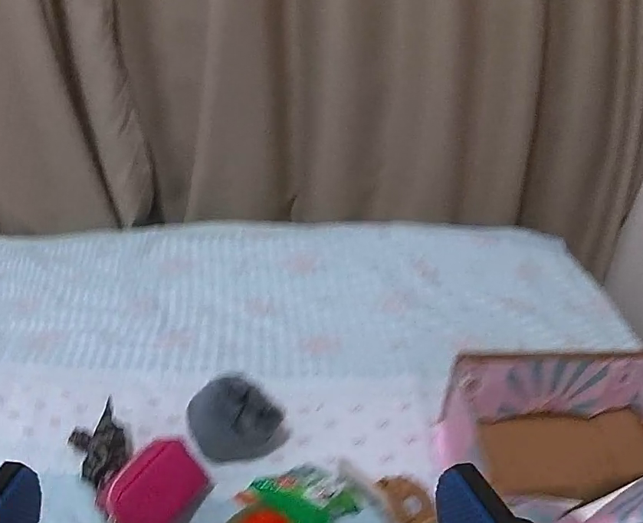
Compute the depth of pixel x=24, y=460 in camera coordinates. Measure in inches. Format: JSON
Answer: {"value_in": 16.3}
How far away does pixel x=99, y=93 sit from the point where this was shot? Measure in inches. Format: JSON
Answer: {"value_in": 28.7}
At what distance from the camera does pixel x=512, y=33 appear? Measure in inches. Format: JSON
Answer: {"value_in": 30.6}
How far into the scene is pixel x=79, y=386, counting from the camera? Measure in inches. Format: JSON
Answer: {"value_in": 20.3}
